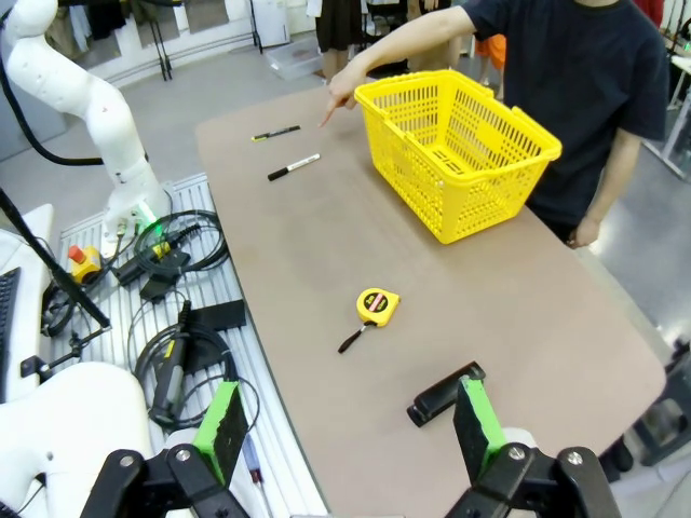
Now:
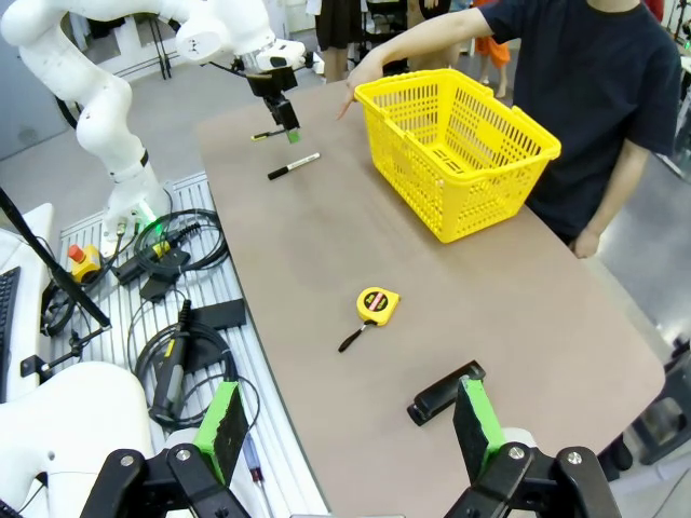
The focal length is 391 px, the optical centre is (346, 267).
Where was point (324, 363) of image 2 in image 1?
[324, 364]
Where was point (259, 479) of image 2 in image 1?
[259, 480]
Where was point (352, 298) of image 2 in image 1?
[352, 299]
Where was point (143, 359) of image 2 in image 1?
[142, 360]
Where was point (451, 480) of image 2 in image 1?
[451, 481]
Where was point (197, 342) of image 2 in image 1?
[197, 343]
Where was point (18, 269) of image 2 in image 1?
[19, 269]
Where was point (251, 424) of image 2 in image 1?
[250, 425]
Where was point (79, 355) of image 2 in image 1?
[79, 356]
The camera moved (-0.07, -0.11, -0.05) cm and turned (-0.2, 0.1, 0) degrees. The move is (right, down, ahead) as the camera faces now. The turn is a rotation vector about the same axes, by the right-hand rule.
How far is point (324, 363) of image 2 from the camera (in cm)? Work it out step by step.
Match in image 1: (324, 364)
Lens distortion: small
Without the rotation = (324, 364) rotated by (0.2, -0.1, 0) degrees = (323, 363)
Parallax in x = 323 - 324 = -1 px, too small to triangulate
Depth by eye ≈ 57.5 cm
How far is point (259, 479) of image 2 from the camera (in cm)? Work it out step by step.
Match in image 1: (259, 480)
Lens distortion: too large to triangulate
Depth by eye ≈ 58.0 cm
